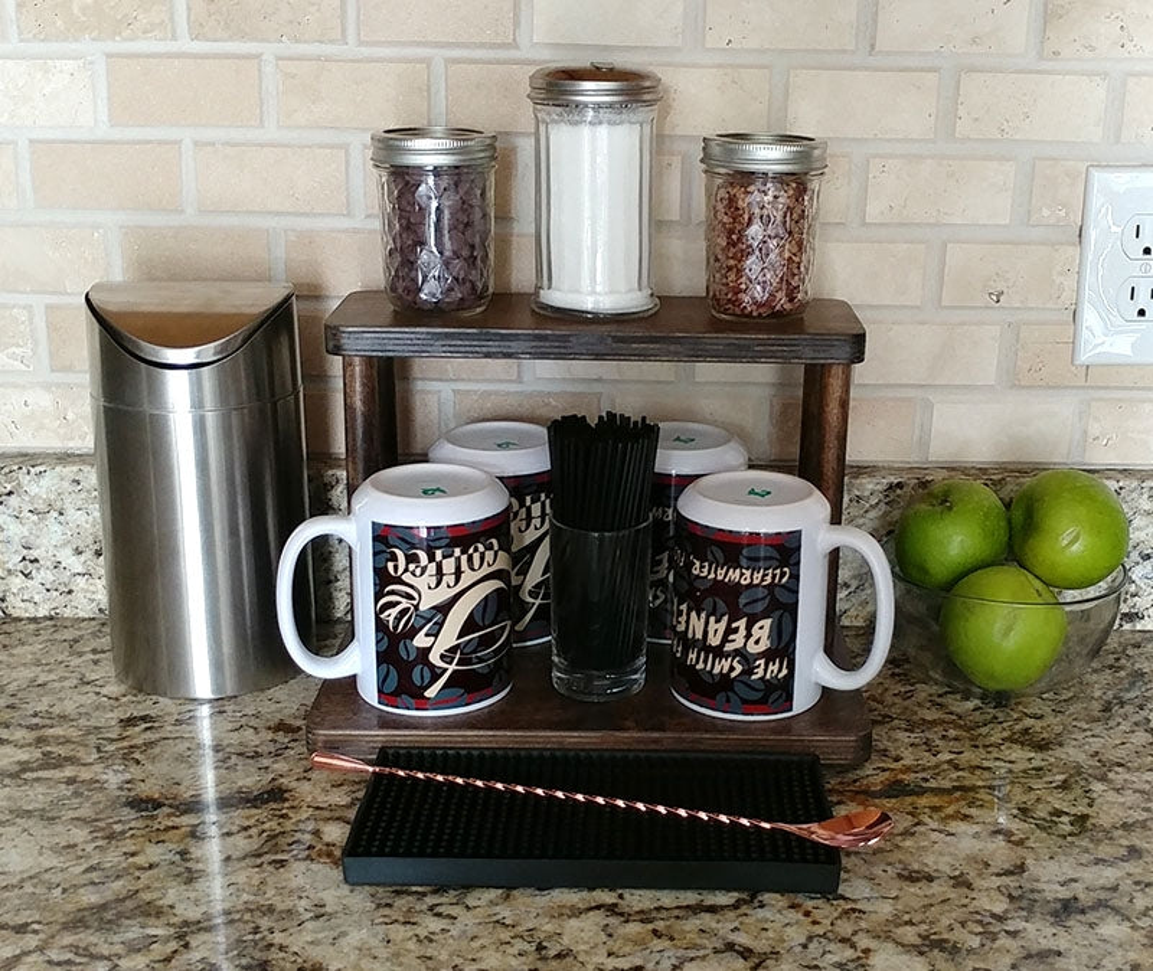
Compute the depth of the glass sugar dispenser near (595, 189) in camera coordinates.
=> That's 1.26 meters.
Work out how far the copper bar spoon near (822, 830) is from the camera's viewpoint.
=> Maybe 1.13 meters.
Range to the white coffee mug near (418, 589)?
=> Around 1.20 meters.
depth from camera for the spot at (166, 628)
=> It's about 1.28 meters away.
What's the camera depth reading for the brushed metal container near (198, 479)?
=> Roughly 1.25 meters.
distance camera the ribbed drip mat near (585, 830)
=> Depth: 1.14 meters.
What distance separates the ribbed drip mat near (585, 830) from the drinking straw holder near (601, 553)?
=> 0.16 meters or so.
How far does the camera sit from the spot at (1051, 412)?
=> About 1.40 meters.
